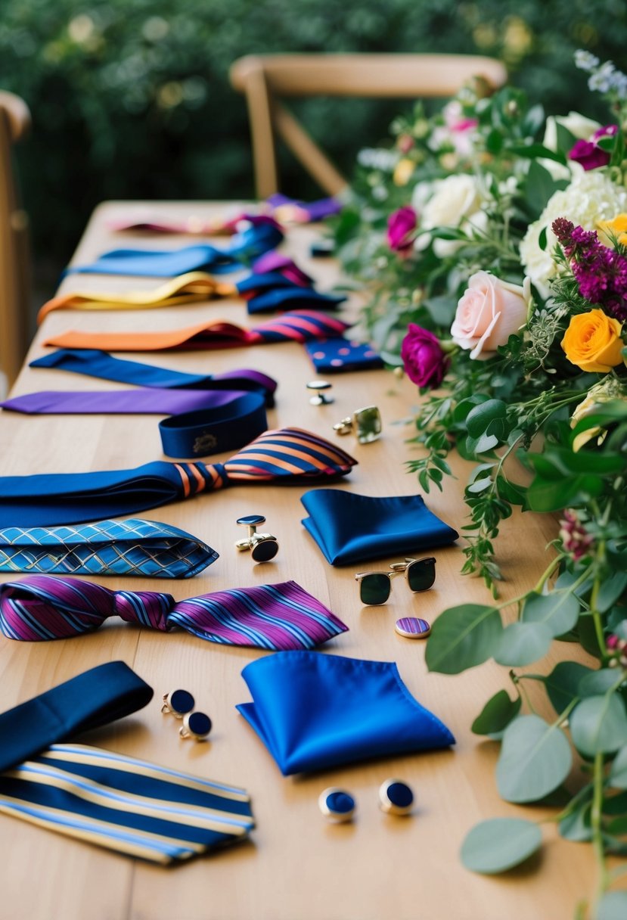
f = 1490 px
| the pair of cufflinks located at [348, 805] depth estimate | 90.4 centimeters |
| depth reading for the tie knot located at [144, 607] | 107.4 centimeters |
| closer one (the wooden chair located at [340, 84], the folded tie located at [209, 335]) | The folded tie |
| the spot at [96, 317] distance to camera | 183.9 centimeters |
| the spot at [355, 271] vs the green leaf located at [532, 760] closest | The green leaf located at [532, 760] |
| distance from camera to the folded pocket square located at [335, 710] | 97.9 centimeters |
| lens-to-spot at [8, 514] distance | 126.2 centimeters |
